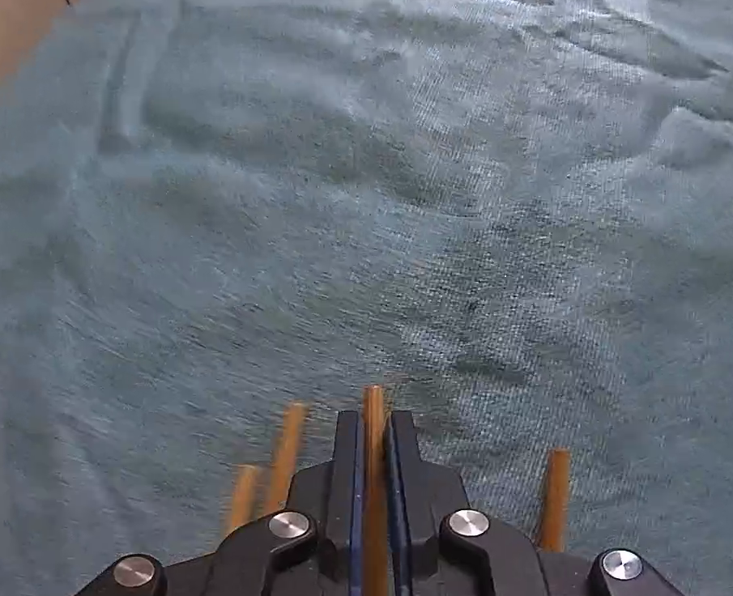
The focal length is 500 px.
Comparing the spot at pixel column 609, row 176 and the spot at pixel column 649, row 545, the more distant object is the spot at pixel column 609, row 176.
The camera sees the spot at pixel column 564, row 33 at a depth of 182 mm.
Measured from the camera, the closer of the spot at pixel column 157, row 180 and the spot at pixel column 78, row 487 is the spot at pixel column 78, row 487.
The spot at pixel column 319, row 378 appears at a camera distance of 139 mm.
The spot at pixel column 13, row 226 has a depth from the camera of 180 mm.
